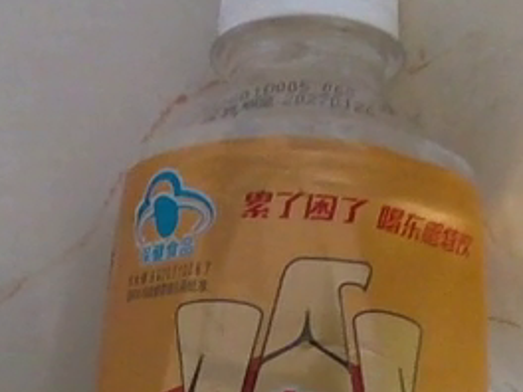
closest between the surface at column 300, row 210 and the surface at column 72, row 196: The surface at column 300, row 210.
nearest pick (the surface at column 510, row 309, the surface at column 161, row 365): The surface at column 161, row 365.
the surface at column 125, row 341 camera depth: 11 centimetres.
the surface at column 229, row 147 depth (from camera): 11 centimetres.
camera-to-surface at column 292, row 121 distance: 11 centimetres.
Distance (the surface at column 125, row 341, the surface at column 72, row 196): 5 centimetres.
